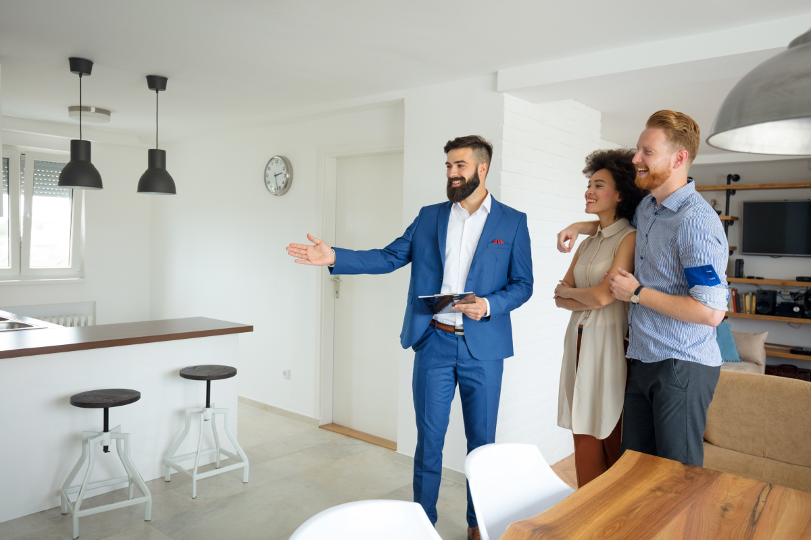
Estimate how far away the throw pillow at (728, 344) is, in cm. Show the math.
Endpoints: (721, 322), (733, 362)
True span ≈ 37.8 cm
Span in the image = √((733 − 721)² + (362 − 322)²) = 42 px
Focal length ≈ 560 px
Depth = focal length × true span / span in the image = 560 × 37.8 / 42 = 504.0 cm
